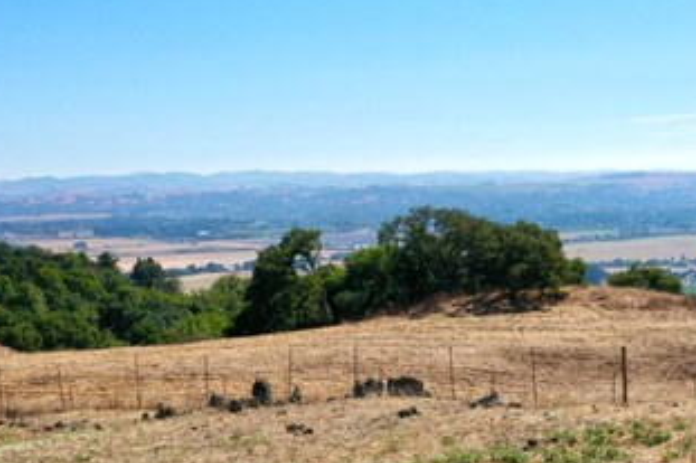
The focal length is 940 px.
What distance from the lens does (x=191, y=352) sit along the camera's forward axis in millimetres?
45104

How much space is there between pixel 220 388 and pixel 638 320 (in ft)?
72.2

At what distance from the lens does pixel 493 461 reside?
17686 millimetres

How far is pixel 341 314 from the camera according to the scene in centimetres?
6119

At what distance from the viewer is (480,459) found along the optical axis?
17.9m

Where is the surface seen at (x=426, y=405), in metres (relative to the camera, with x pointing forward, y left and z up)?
(26.25, -2.23, -4.95)

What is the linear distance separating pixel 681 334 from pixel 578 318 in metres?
6.35

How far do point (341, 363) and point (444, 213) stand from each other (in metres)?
20.2

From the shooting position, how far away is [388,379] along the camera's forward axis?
34.7 metres

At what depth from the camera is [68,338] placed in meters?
76.4

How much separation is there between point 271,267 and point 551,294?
20.1 meters

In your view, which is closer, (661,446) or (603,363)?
(661,446)

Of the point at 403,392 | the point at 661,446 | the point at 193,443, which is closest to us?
the point at 661,446

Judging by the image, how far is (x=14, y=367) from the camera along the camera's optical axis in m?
42.9

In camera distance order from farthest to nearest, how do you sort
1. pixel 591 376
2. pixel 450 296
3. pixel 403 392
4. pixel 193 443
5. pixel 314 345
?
pixel 450 296 > pixel 314 345 > pixel 591 376 > pixel 403 392 > pixel 193 443

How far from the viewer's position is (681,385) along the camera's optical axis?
34.0 m

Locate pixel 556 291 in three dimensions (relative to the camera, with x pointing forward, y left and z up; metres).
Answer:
(52.77, -11.89, -3.48)

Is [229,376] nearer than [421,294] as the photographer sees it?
Yes

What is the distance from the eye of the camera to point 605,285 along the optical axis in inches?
2217

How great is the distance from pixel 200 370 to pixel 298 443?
19617 millimetres

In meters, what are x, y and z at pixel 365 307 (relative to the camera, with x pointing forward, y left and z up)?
(59.90, -1.19, -4.92)

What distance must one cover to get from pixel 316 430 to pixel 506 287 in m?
33.1

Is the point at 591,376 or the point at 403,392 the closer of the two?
the point at 403,392
